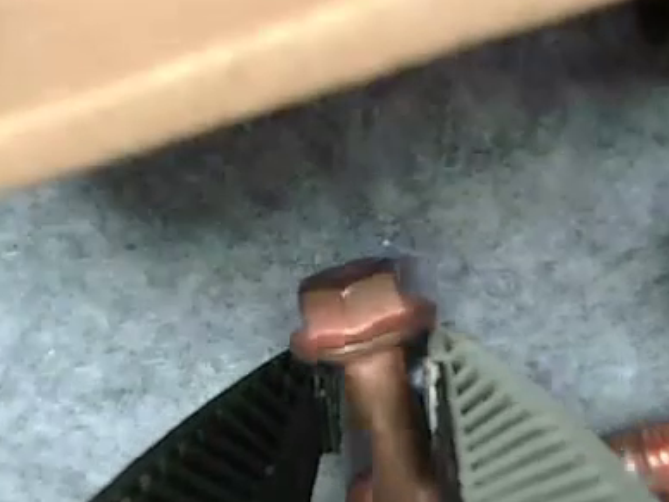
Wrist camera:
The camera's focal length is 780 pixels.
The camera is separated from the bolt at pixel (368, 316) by 4.2 in.
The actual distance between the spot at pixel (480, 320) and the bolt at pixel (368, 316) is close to 0.8 in.
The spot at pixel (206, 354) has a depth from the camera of 4.9 in.
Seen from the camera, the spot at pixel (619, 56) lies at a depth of 3.8 in.
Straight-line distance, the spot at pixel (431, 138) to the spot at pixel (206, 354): 2.0 in.
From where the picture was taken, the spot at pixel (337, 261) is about 4.5 in away.
